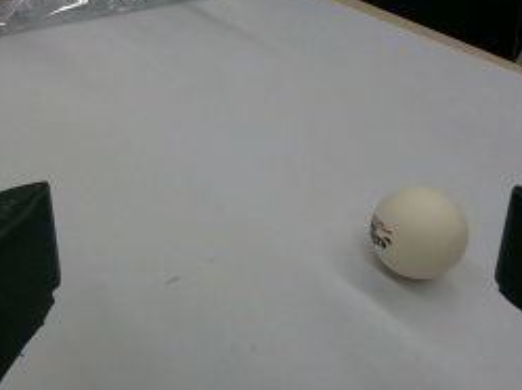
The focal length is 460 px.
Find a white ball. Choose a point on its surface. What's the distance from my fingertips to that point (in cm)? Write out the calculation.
Where the fingertips would meet: at (274, 197), depth ≈ 11.2 cm
White ball: at (420, 223), depth ≈ 18.3 cm
Forward = object depth - fingertip depth = 18.3 - 11.2 = 7.1 cm
Right of the fingertips ≈ 6.4 cm
Down from the fingertips ≈ 1.4 cm
Distance = sqrt(forward^2 + right^2 + down^2) = sqrt(7.1^2 + 6.4^2 + 1.4^2) = 9.7 cm
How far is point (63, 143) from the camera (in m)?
0.246
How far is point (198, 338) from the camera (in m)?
0.167
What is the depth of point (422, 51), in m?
0.419
